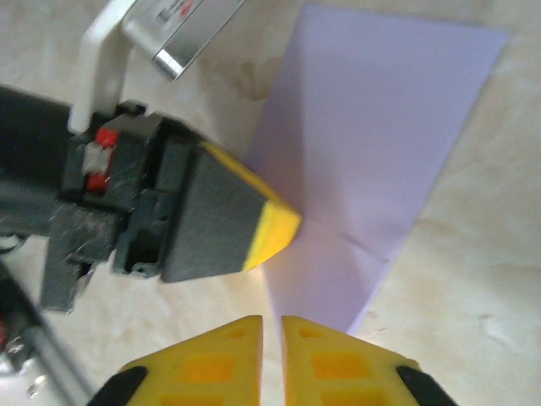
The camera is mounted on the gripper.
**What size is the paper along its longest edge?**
15.1 cm

